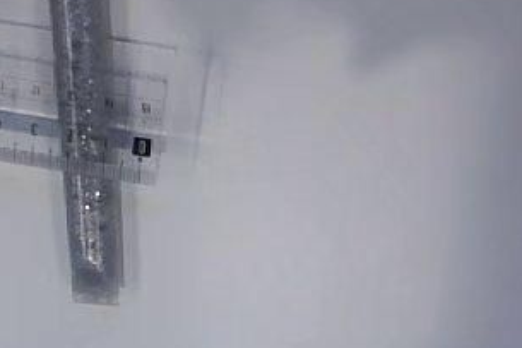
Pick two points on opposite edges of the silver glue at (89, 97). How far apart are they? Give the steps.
Physical size ≈ 1.4 cm
Opposite edges: (57, 99), (110, 96)
Size in the image = sqrt((110 - 57)^2 + (99 - 96)^2) = 53 px
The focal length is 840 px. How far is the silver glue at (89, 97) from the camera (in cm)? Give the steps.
Distance from the camera = focal length * physical size / size in the image = 840 * 1.4 / 53 = 22.2 cm
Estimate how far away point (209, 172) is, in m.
0.241
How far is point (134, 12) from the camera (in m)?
0.229
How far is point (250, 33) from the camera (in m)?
0.227
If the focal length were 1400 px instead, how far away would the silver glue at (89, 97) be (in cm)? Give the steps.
Distance from the camera = focal length * physical size / size in the image = 1400 * 1.4 / 53 = 37.0 cm
